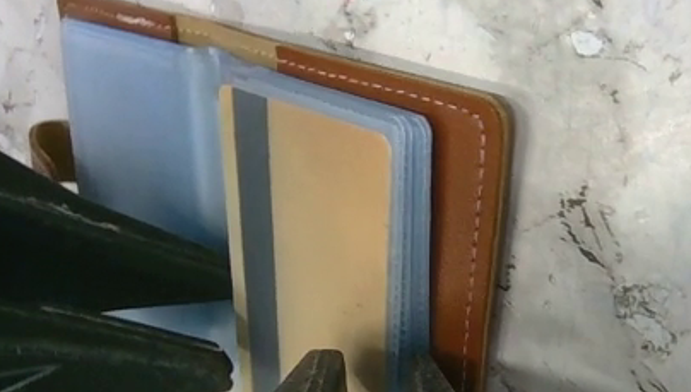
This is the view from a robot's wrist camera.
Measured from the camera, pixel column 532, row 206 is 4.9 inches away.
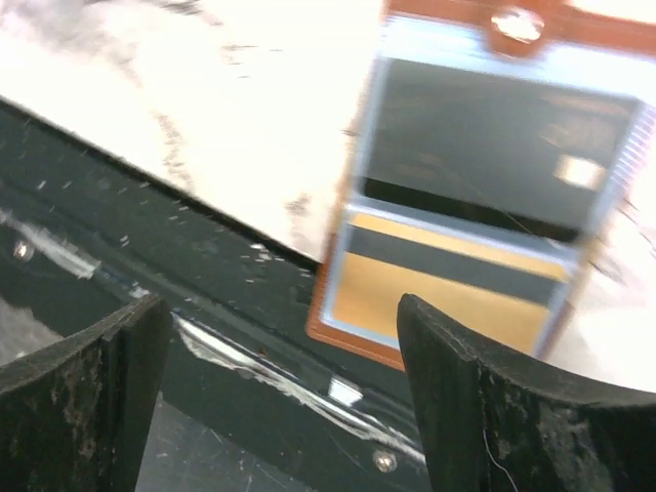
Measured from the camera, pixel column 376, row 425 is 9.1 inches away.
